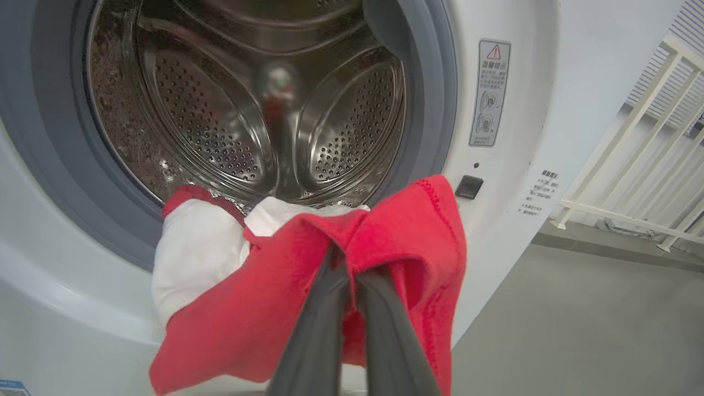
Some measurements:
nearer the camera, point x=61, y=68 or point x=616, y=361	point x=61, y=68
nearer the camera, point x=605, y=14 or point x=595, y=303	point x=605, y=14
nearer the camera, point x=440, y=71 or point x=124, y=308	point x=440, y=71
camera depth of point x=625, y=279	1089 millimetres
